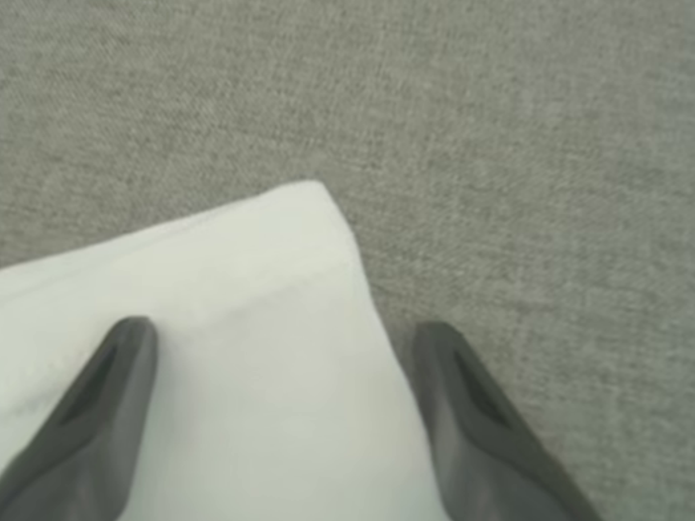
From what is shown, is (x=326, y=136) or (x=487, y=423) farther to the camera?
(x=326, y=136)

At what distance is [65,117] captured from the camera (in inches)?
4.93

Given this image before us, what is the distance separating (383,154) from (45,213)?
0.210ft

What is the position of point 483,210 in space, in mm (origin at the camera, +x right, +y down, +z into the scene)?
(24, -9, 124)

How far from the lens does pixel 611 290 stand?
0.12 m

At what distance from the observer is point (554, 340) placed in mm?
113

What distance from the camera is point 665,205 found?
0.13 metres

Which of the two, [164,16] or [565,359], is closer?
[565,359]

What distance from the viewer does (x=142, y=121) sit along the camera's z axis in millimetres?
126

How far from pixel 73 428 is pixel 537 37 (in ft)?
0.40

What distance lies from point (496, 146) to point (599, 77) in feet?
0.10

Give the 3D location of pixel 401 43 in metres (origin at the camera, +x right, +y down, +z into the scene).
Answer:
(0.011, -0.046, 0.142)

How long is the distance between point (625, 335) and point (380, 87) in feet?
0.21

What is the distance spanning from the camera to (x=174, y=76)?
0.13 metres

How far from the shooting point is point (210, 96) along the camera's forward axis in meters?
0.13

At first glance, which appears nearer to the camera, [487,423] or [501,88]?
[487,423]

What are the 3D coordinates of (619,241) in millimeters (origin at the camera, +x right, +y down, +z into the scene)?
(47, -3, 123)

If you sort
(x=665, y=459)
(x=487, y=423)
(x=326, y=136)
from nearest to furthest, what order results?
(x=487, y=423) < (x=665, y=459) < (x=326, y=136)

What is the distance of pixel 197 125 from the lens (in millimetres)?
127

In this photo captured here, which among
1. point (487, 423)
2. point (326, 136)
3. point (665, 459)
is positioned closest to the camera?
point (487, 423)

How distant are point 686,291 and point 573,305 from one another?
0.065 feet

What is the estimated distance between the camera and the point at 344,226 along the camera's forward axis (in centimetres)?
11.5

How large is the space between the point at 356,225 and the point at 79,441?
0.06m
